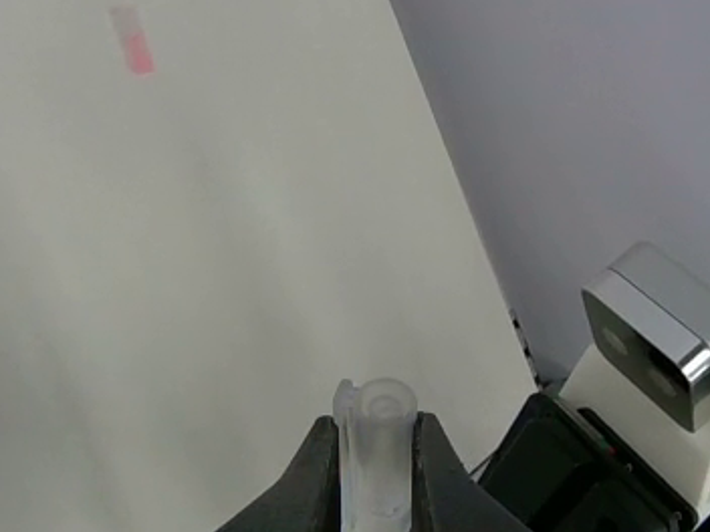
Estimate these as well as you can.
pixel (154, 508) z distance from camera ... 42.4 centimetres.
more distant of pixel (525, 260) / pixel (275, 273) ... Pixel (525, 260).
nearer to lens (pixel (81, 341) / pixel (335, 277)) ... Pixel (81, 341).
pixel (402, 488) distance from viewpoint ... 14.7 centimetres.
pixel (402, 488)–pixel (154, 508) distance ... 31.4 centimetres.
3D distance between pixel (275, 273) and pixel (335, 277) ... 5.7 centimetres.
